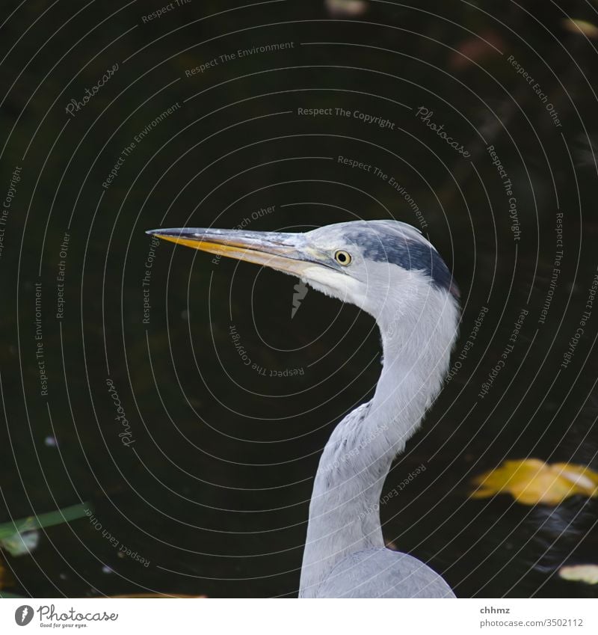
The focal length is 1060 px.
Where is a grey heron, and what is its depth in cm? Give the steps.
Position in the image: (395, 402)
Edges: (350, 223), (377, 594)
Apparent span = sqrt((377 - 350)^2 + (594 - 223)^2) = 372 px
Real span ≈ 24.0 cm
Distance from the camera = focal length * real span / apparent span = 1060 * 24.0 / 372 = 68.4 cm
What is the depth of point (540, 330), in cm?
87.7
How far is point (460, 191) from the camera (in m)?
0.85
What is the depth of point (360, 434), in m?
0.68
